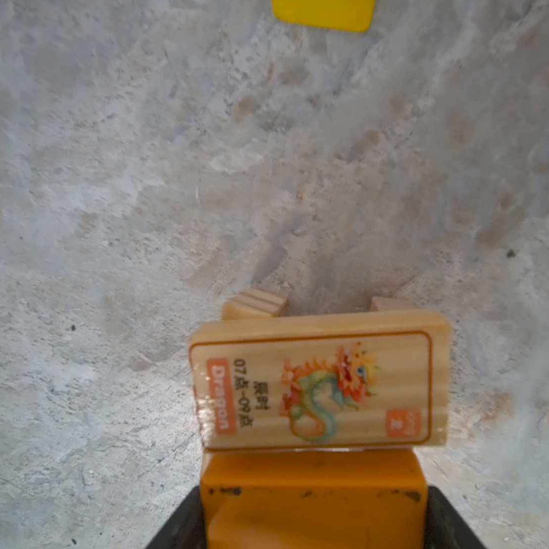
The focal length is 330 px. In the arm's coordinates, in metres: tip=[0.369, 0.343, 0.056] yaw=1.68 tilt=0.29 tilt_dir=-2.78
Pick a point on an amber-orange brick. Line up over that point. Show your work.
Amber-orange brick: pixel (311, 514)
Where the gripper would land: (310, 506)
Gap right in the picture ≈ 0.002 m
Gap up in the picture ≈ 0.007 m, after correcting for the viewing angle (in raw pixels, the point is below the landing spot)
Picture right, in the arm's axes = (cos(yaw), sin(yaw)) = (cos(1.68), sin(1.68)) = (-0.109, 0.994)
Picture up, in the arm's axes = (-sin(yaw), cos(yaw)) = (-0.994, -0.109)
Move = gap right × picture right + gap up × picture up = 0.002 × (-0.109, 0.994) + 0.007 × (-0.994, -0.109) = (-0.007, 0.001) m
Goal = tip + move = (0.369, 0.343) + (-0.007, 0.001) = (0.362, 0.344) m
Distance to move = √((-0.007)² + 0.001²) = 0.007 m
Lined up before the move (within 0.02 m)? 0.007 < 0.02, so yes
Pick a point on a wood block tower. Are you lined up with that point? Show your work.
Wood block tower: pixel (320, 385)
Where the gripper would land: (310, 506)
Gap right in the picture ≈ 0.003 m
Gap up in the picture ≈ 0.038 m
Picture right, in the arm's axes = (cos(yaw), sin(yaw)) = (cos(1.68), sin(1.68)) = (-0.109, 0.994)
Picture up, in the arm's axes = (-sin(yaw), cos(yaw)) = (-0.994, -0.109)
Move = gap right × picture right + gap up × picture up = 0.003 × (-0.109, 0.994) + 0.038 × (-0.994, -0.109) = (-0.038, -0.001) m
Goal = tip + move = (0.369, 0.343) + (-0.038, -0.001) = (0.331, 0.342) m
Distance to move = √((-0.038)² + (-0.001)²) = 0.038 m
Lined up (within 0.02 m)? 0.038 ≥ 0.02, so no
